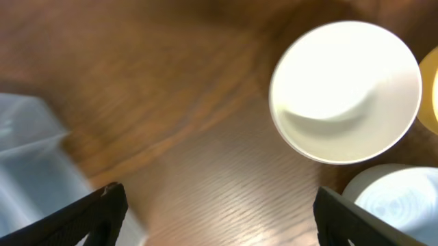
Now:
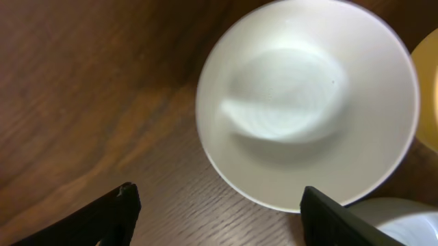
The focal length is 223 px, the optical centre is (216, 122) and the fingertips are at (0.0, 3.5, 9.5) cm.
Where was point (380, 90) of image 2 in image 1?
[396, 87]
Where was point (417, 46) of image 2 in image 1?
[426, 57]
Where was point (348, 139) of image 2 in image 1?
[368, 120]
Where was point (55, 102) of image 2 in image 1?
[154, 83]
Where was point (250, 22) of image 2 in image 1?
[307, 39]
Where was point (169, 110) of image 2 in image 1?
[240, 92]
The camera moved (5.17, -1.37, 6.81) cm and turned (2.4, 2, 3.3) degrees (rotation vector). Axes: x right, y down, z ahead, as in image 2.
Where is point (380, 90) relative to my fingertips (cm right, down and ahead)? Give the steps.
In image 1: (396, 87)
Lens distortion: small
Without the rotation = (396, 87) rotated by (-2.4, -2, -3.3) degrees = (380, 88)
Parallax in y = 88 - 90 = -2 px, too small to triangulate
Depth by eye ≈ 13.8 cm
Right of the camera ≈ 10.3 cm
Down from the camera ≈ -2.0 cm
Offset = (right, down, depth) - fingertips = (10.3, -2.0, 13.8) - (0.0, 3.5, 9.5) = (10.3, -5.5, 4.3) cm
Is that point where the fingertips would close? no
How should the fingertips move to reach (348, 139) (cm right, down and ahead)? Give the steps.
In image 1: (368, 120)
Lens distortion: small
Without the rotation = (368, 120) rotated by (-2.4, -2, -3.3) degrees = (357, 121)
Parallax in y = 121 - 139 = -18 px
Pixels from centre = 121 - 122 = -1 px
Depth = (focal length * move down - pixels from centre * move ahead) / parallax = (223 * (-1.37) - (-1) * 6.81) / (-18) = (-305.51 - (-6.81)) / (-18) = -298.7 / (-18) = 16.6 cm
Right of the camera = (x - centre x) * depth / focal length = (348 - 216) * 16.6 / 223 = 9.8 cm
Down from the camera = (y - centre y) * depth / focal length = (139 - 122) * 16.6 / 223 = 1.3 cm
Offset = (right, down, depth) - fingertips = (9.8, 1.3, 16.6) - (0.0, 3.5, 9.5) = (9.8, -2.2, 7.1) cm
Is that point where the fingertips would close? no
